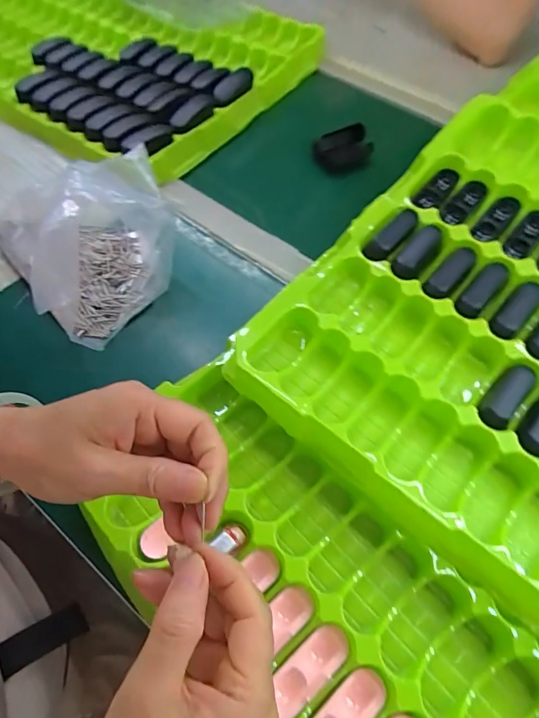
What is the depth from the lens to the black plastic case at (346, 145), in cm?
52.7
